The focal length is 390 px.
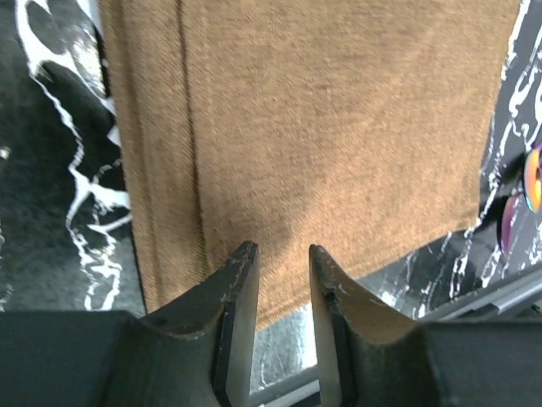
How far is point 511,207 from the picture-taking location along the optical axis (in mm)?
332

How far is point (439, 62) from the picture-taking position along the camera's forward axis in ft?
0.676

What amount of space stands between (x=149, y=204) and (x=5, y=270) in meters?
0.050

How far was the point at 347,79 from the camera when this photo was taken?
173mm

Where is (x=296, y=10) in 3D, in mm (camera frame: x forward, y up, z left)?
(144, 72, -10)

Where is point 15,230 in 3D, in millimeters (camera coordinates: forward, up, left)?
(128, -9, 82)

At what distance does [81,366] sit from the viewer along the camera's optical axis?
0.106 feet

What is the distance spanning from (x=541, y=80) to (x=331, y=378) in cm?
31.2

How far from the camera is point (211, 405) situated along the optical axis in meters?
0.065

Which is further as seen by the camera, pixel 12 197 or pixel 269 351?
pixel 269 351

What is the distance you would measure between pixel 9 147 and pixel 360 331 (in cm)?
11.4

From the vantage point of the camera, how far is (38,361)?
0.032 metres

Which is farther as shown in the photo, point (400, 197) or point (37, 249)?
point (400, 197)

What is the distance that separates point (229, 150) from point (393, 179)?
0.352 feet

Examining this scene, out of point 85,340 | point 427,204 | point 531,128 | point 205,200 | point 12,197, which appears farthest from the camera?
point 531,128

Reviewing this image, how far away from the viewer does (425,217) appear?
0.250 meters

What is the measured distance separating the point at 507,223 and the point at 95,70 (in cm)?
33.6

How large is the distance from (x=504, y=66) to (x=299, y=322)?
0.215 m

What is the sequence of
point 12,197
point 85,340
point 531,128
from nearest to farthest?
1. point 85,340
2. point 12,197
3. point 531,128

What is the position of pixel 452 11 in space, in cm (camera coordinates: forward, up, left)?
(19.6, 10.0, -9.5)

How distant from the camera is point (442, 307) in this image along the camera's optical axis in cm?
34.2

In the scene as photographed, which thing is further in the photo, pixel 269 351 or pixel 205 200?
pixel 269 351

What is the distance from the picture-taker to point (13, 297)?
13.5 centimetres
